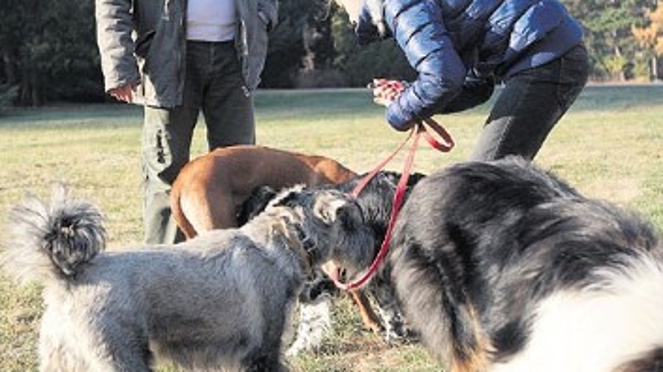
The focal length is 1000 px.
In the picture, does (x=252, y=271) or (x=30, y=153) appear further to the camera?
(x=30, y=153)

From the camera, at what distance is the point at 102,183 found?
1247cm

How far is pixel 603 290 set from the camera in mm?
3173

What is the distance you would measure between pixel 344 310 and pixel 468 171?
2.43 metres

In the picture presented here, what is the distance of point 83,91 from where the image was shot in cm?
3475

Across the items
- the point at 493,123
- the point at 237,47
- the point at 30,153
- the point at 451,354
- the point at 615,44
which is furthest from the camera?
the point at 615,44

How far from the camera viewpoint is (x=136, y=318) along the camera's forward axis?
12.8ft

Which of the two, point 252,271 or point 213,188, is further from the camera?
point 213,188

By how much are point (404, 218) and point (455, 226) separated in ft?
1.05

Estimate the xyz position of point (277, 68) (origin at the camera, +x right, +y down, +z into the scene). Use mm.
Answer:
(-2252, -4860, 41334)

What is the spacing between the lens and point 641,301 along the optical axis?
10.1 feet

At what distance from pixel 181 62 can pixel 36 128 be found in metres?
18.3

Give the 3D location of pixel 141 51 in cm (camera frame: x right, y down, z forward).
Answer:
(-111, -79, 586)

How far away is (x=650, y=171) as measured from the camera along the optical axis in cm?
1178

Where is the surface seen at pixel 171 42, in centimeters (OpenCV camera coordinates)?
(-91, -82, 571)

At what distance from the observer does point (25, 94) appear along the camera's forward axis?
110ft

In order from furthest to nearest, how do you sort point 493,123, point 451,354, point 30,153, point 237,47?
1. point 30,153
2. point 237,47
3. point 493,123
4. point 451,354

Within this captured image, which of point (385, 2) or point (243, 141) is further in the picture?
point (243, 141)

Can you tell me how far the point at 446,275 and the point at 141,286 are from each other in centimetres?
121

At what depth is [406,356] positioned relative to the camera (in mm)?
5486

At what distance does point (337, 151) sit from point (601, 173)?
189 inches

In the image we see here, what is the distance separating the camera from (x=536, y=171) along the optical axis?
162 inches

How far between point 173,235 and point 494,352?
298 centimetres
